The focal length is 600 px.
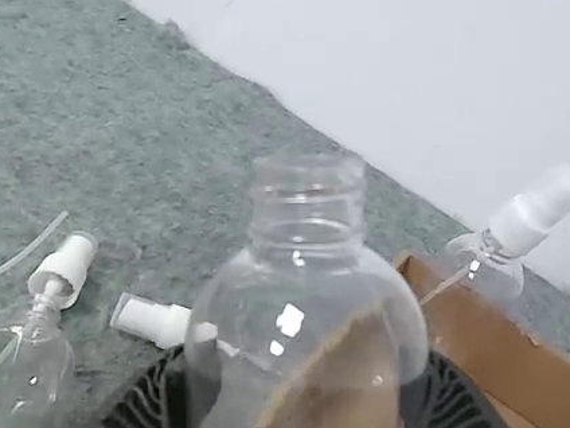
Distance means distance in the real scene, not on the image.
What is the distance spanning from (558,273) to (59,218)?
1.137 feet

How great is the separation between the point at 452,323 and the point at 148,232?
0.18m

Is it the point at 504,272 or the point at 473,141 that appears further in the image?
the point at 473,141

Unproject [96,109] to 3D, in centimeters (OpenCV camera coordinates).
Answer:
(-13.2, -7.3, 43.5)

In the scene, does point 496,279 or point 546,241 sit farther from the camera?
point 546,241

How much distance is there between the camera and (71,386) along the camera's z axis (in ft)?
0.90

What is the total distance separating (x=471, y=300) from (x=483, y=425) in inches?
8.62

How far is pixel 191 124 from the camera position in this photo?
0.46 metres

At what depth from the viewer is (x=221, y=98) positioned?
0.50 metres

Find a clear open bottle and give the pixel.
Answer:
[307,296]

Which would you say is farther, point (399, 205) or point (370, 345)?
point (399, 205)

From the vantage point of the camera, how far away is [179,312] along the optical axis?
11.93 inches

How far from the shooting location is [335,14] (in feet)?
1.56

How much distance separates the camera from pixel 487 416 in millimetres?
101

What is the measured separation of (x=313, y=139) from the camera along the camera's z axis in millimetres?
501

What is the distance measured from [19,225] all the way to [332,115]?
0.870 ft

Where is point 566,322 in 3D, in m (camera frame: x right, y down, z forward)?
(0.198, 0.076, 0.415)

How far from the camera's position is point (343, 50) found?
0.48m
